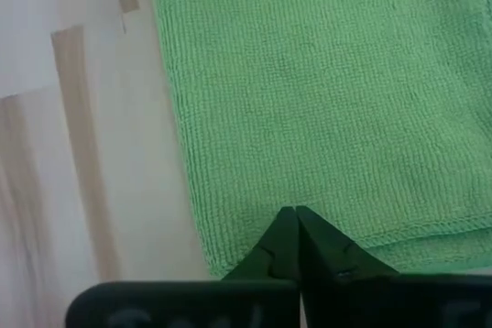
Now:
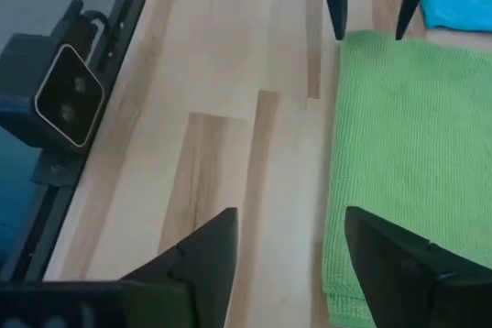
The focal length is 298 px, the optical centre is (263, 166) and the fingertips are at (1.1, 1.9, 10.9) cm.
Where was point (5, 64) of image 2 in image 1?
out of view
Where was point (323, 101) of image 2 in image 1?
[147, 8]
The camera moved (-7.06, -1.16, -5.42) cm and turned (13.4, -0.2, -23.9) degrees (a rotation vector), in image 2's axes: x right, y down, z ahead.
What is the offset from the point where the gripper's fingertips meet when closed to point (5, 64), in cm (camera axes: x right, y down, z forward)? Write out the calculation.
Match in image 1: out of view, so can't triangulate
Depth by eye ≈ 13.7 cm
Right of the camera = (x − centre x) × depth ÷ focal length = (5 − 263) × 13.7 ÷ 298 = -11.9 cm
Down from the camera = (y − centre y) × depth ÷ focal length = (64 − 166) × 13.7 ÷ 298 = -4.7 cm
Offset = (right, down, depth) − fingertips = (-11.9, -4.7, 13.7) − (1.1, 1.9, 10.9) = (-13.0, -6.6, 2.8) cm
Between the fingers? no
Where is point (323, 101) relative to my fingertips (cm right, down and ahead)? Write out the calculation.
Match in image 1: (147, 8)
Lens distortion: small
Corrected for the turn = (147, 8) rotated by (-13.4, 0.2, 23.9) degrees = (213, 59)
Parallax in x = 213 − 323 = -110 px
Pixels from centre = 213 − 263 = -50 px
Depth = (focal length × move right − pixels from centre × move ahead) ÷ parallax = (298 × (-7.06) − (-50) × (-5.42)) ÷ (-110) = (-2103.88 − 271) ÷ (-110) = -2374.88 ÷ (-110) = 21.6 cm
Right of the camera = (x − centre x) × depth ÷ focal length = (323 − 263) × 21.6 ÷ 298 = 4.3 cm
Down from the camera = (y − centre y) × depth ÷ focal length = (101 − 166) × 21.6 ÷ 298 = -4.7 cm
Offset = (right, down, depth) − fingertips = (4.3, -4.7, 21.6) − (1.1, 1.9, 10.9) = (3.2, -6.6, 10.7) cm
Between the fingers? no
